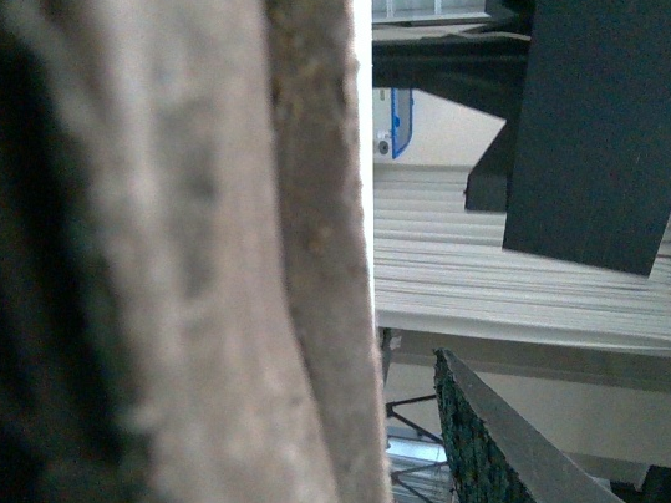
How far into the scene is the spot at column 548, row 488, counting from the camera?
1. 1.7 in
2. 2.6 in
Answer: 2
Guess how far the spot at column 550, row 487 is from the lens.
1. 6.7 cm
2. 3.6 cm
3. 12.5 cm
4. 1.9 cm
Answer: 1
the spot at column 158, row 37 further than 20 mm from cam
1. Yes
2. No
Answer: 1
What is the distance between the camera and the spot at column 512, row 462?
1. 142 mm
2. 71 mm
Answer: 2
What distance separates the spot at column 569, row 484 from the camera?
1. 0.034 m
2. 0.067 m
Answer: 2
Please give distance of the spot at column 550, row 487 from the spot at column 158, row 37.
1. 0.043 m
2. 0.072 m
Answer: 2
